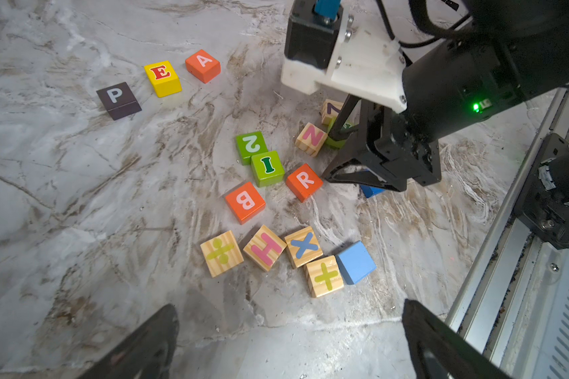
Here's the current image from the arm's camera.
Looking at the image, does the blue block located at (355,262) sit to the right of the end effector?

Yes

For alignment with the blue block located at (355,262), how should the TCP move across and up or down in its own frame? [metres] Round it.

Right by 0.06 metres / down by 0.08 metres

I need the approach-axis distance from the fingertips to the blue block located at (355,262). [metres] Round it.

About 0.10 metres

